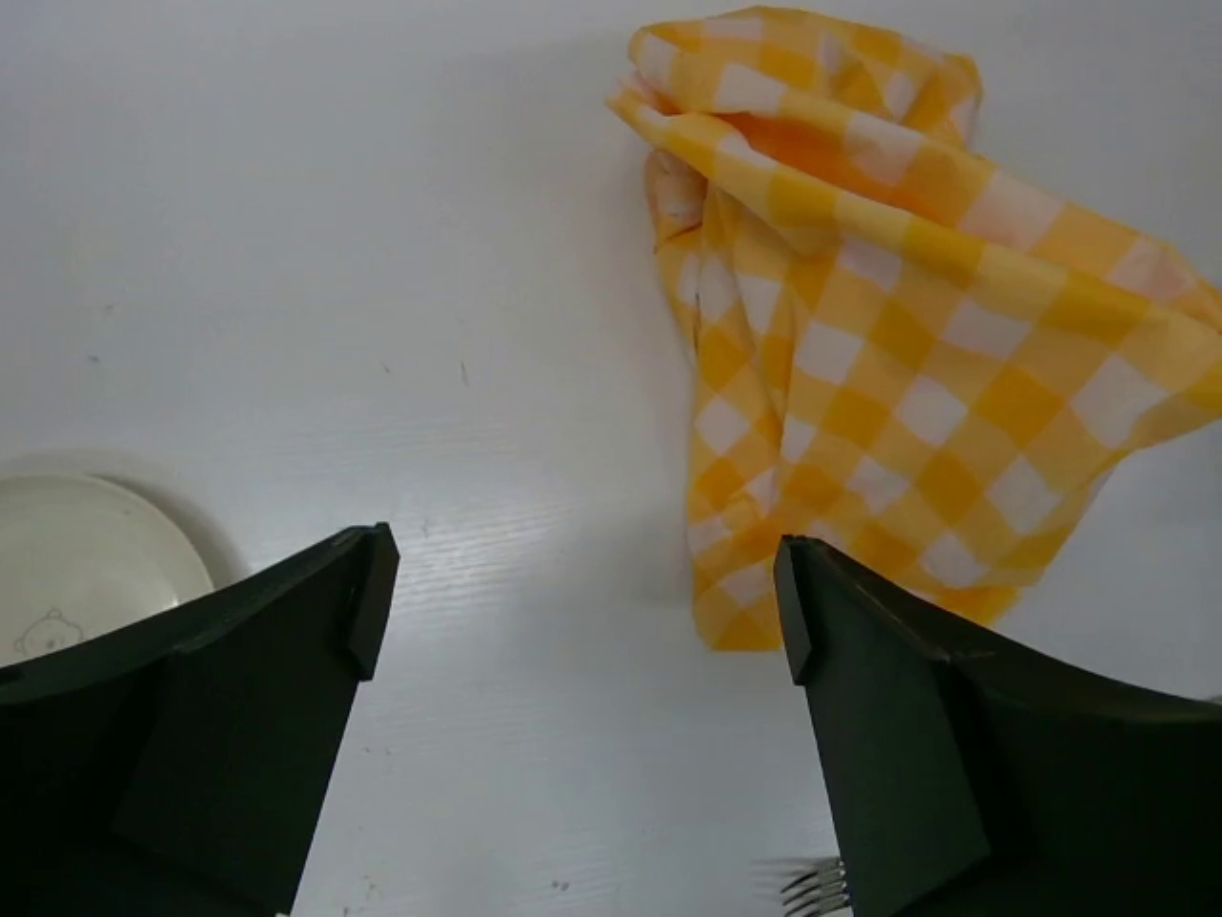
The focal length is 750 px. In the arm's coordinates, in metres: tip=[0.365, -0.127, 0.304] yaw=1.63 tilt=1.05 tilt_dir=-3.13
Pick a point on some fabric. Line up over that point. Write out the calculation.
Fabric: pixel (936, 348)
Going straight down, the gripper lands at: (563, 576)
Offset right in the picture ≈ 0.139 m
Offset up in the picture ≈ 0.084 m
Picture right, in the arm's axes = (cos(yaw), sin(yaw)) = (cos(1.63), sin(1.63)) = (-0.059, 0.998)
Picture up, in the arm's axes = (-sin(yaw), cos(yaw)) = (-0.998, -0.059)
Move = offset right × picture right + offset up × picture up = 0.139 × (-0.059, 0.998) + 0.084 × (-0.998, -0.059) = (-0.092, 0.134) m
Target = tip + move = (0.365, -0.127) + (-0.092, 0.134) = (0.273, 0.007) m
Distance to move = √((-0.092)² + 0.134²) = 0.163 m
Lined up to begin with (within 0.02 m)? 0.163 ≥ 0.02, so no
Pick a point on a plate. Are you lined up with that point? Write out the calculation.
Plate: pixel (96, 562)
Going straight down, the gripper lands at: (563, 576)
Offset right in the picture ≈ -0.263 m
Offset up in the picture ≈ 0.006 m
Picture right, in the arm's axes = (cos(yaw), sin(yaw)) = (cos(1.63), sin(1.63)) = (-0.059, 0.998)
Picture up, in the arm's axes = (-sin(yaw), cos(yaw)) = (-0.998, -0.059)
Move = offset right × picture right + offset up × picture up = -0.263 × (-0.059, 0.998) + 0.006 × (-0.998, -0.059) = (0.010, -0.263) m
Target = tip + move = (0.365, -0.127) + (0.010, -0.263) = (0.375, -0.390) m
Distance to move = √(0.010² + (-0.263)²) = 0.263 m
Lined up (within 0.02 m)? 0.263 ≥ 0.02, so no
